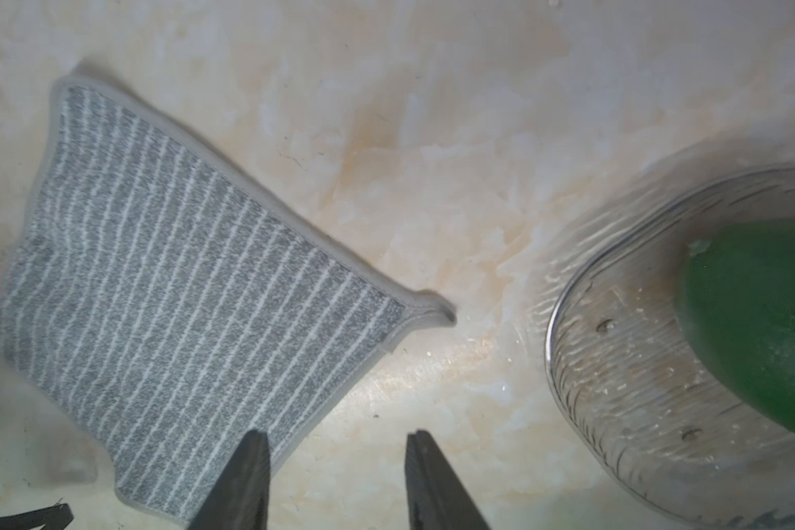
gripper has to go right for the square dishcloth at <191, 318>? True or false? false
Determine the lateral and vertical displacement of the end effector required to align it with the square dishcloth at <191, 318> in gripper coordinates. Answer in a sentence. The alignment correction needed for the square dishcloth at <191, 318> in the end effector's frame is 109 millimeters left and 66 millimeters down.
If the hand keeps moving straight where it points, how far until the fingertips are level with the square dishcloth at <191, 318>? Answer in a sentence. The square dishcloth at <191, 318> lies ahead of the gripper tips, along the gripper axis, by 124 millimeters.
